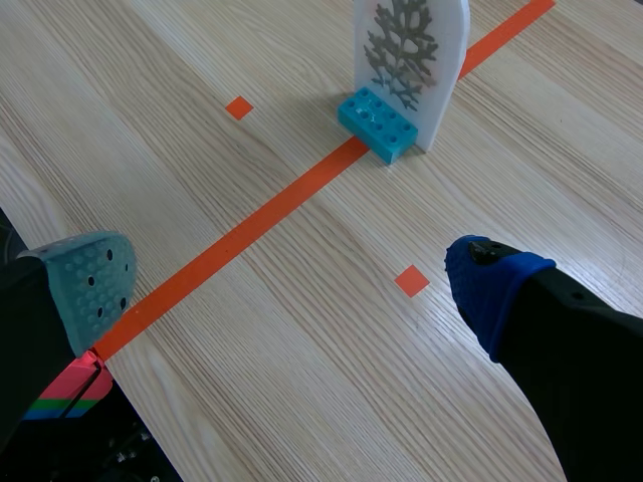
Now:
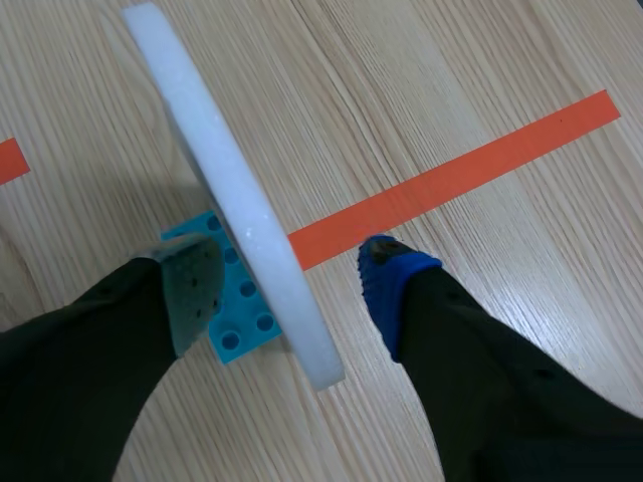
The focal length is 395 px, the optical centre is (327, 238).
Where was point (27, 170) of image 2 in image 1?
[252, 107]
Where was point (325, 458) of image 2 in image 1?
[461, 199]
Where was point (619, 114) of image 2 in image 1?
[557, 0]
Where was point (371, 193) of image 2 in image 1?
hidden
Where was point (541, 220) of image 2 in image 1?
[532, 62]
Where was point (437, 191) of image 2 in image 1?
[469, 63]
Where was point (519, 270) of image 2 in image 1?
[531, 89]
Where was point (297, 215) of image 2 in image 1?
hidden
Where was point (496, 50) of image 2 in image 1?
out of view
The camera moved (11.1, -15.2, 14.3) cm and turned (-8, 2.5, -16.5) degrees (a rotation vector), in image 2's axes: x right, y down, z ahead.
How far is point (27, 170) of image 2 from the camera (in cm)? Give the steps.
Match in image 1: (252, 107)
Lens distortion: small
Corrected for the turn = (252, 107) rotated by (8, -2.5, 16.5) degrees = (280, 22)
Parallax in x = 280 − 27 = 253 px
Pixels from centre = 280 − 327 = -47 px
Depth = (focal length × move right − pixels from centre × move ahead) ÷ parallax = (395 × 11.1 − (-47) × 14.3) ÷ 253 = (4384.5 − (-672.1)) ÷ 253 = 5056.6 ÷ 253 = 20.0 cm
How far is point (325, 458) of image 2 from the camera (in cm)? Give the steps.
Match in image 1: (461, 199)
Lens distortion: small
Corrected for the turn = (461, 199) rotated by (8, -2.5, 16.5) degrees = (458, 182)
Parallax in y = 182 − 458 = -276 px
Pixels from centre = 182 − 238 = -56 px
Depth = (focal length × move down − pixels from centre × move ahead) ÷ parallax = (395 × (-15.2) − (-56) × 14.3) ÷ (-276) = (-6004 − (-800.8)) ÷ (-276) = -5203.2 ÷ (-276) = 18.9 cm
